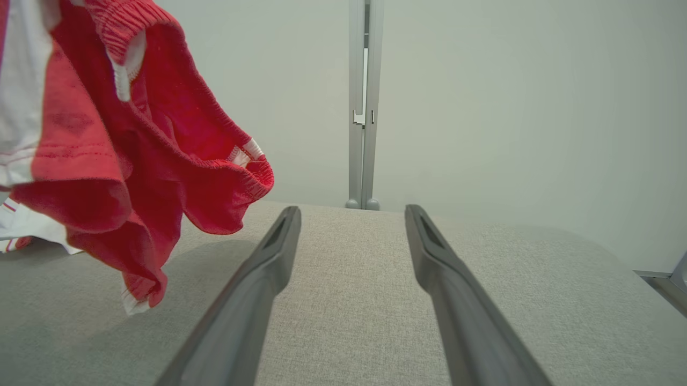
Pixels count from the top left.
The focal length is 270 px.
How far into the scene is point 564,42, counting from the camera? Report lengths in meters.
About 0.531 m
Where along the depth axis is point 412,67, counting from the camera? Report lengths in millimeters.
About 614 mm
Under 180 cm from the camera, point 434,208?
Yes
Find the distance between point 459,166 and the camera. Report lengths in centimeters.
About 68.9 cm
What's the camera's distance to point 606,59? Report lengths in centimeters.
About 52.3 cm
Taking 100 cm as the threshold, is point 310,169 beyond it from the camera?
No
